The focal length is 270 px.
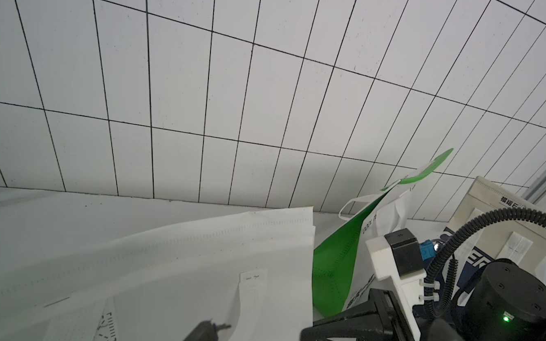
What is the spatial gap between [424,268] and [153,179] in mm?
489

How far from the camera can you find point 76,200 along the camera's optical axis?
0.504 meters

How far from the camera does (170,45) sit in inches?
16.81

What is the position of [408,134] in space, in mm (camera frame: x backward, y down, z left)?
(-531, -70, -278)

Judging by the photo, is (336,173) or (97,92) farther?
(336,173)

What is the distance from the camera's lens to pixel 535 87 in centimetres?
48.1

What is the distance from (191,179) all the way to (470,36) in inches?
21.91

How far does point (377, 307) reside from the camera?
0.883ft

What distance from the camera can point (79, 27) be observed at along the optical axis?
41.2cm

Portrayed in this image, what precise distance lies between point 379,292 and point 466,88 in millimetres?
416

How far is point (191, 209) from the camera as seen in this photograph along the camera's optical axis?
0.536 meters

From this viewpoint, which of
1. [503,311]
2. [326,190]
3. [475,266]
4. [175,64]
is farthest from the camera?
[326,190]

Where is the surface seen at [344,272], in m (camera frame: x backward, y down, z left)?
(-0.377, 0.136, -0.103)

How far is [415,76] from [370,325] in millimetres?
400

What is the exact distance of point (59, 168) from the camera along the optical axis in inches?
21.04

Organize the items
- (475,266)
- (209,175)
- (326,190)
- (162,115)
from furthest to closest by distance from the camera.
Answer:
(326,190) → (209,175) → (162,115) → (475,266)

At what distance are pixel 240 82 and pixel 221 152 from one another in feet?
0.438

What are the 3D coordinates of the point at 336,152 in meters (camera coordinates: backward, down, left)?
(-0.550, -0.033, -0.133)

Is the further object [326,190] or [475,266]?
[326,190]

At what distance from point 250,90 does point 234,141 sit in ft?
0.319

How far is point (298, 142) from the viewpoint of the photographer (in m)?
0.532

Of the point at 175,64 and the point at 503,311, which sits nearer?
the point at 503,311

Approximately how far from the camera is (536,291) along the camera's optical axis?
20.3cm
